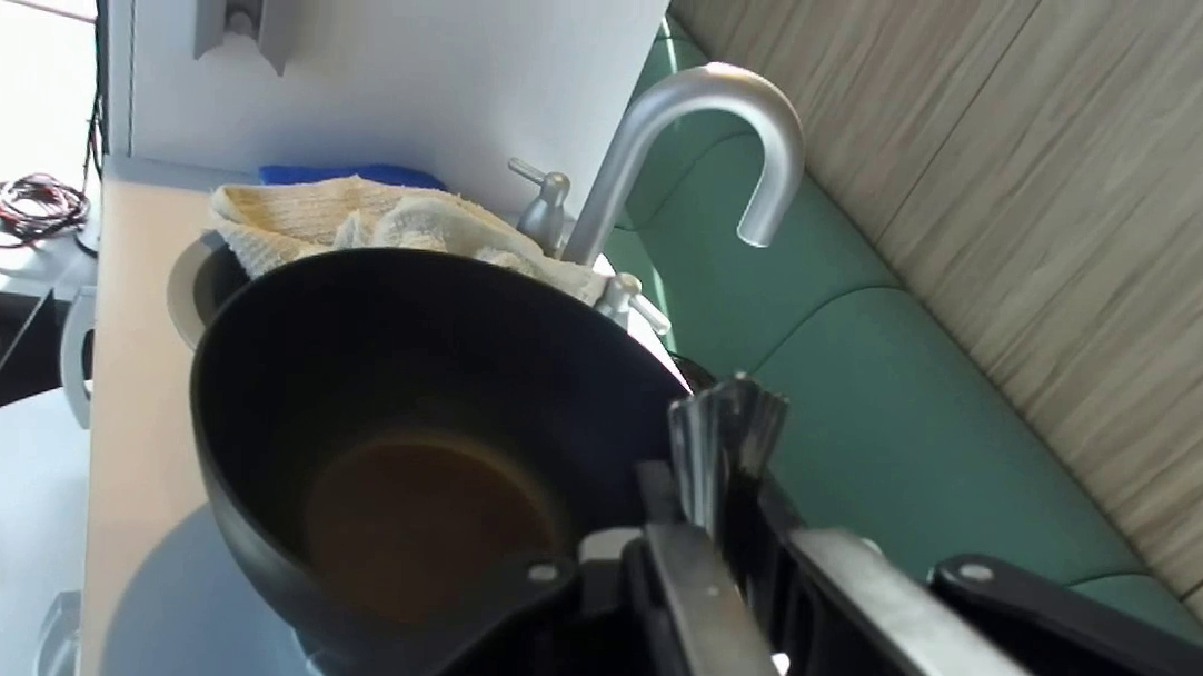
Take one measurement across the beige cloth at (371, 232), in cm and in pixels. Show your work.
True size ≈ 16.5 cm
Endpoints: (212, 219), (537, 246)
Apparent size = √((537 − 212)² + (246 − 219)²) = 326 px
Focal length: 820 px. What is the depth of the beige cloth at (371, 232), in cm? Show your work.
Depth = focal length × true size ÷ apparent size = 820 × 16.5 ÷ 326 = 41.5 cm
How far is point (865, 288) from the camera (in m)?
1.71
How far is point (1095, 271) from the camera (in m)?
1.40
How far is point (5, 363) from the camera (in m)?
1.36
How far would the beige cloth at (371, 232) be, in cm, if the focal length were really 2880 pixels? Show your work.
Depth = focal length × true size ÷ apparent size = 2880 × 16.5 ÷ 326 = 145.8 cm
